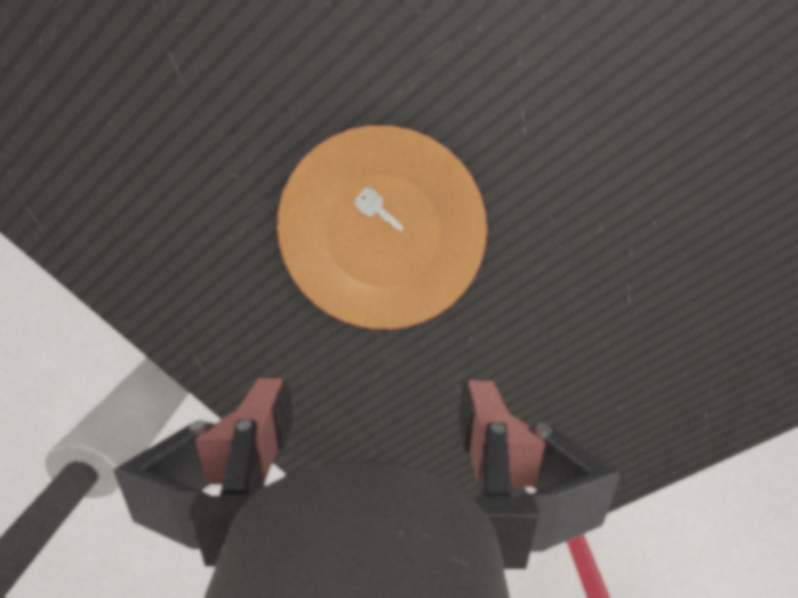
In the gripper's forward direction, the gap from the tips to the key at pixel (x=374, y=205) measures 25.4 cm.
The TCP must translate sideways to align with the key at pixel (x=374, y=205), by 1.3 cm left.
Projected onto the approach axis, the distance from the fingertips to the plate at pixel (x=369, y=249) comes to 25.7 cm.
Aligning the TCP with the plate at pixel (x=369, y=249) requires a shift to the left.
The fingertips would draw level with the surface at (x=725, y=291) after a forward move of 25.5 cm.
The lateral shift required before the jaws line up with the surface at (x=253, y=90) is 11.3 cm left.
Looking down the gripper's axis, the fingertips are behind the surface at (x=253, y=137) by 26.4 cm.
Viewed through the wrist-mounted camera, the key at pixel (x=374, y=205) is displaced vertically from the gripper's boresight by 1.8 cm up.
